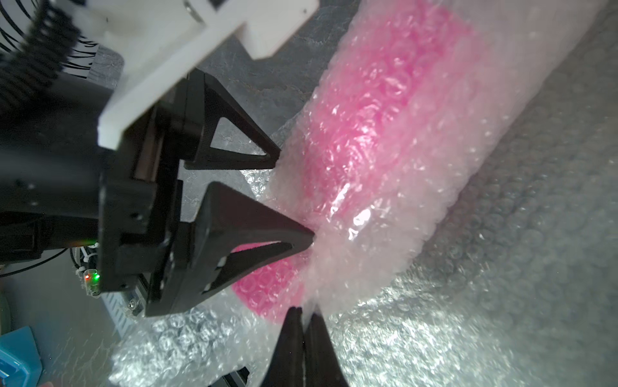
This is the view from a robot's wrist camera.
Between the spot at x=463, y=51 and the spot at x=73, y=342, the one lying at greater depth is the spot at x=73, y=342.
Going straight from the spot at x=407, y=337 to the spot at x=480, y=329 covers 46mm.
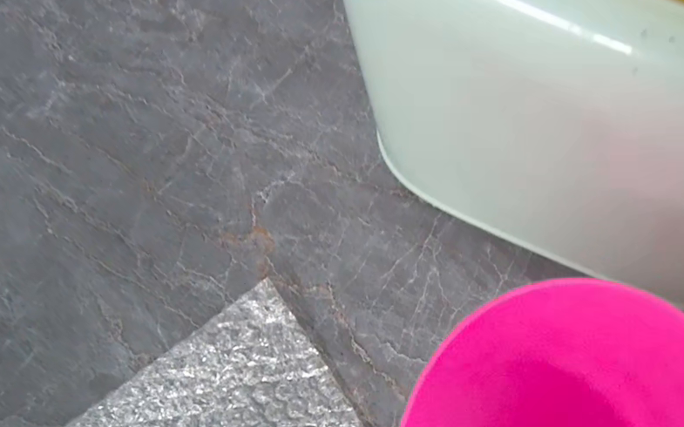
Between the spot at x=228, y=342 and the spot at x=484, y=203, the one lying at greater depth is the spot at x=228, y=342.
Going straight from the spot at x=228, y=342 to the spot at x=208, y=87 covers 144mm.
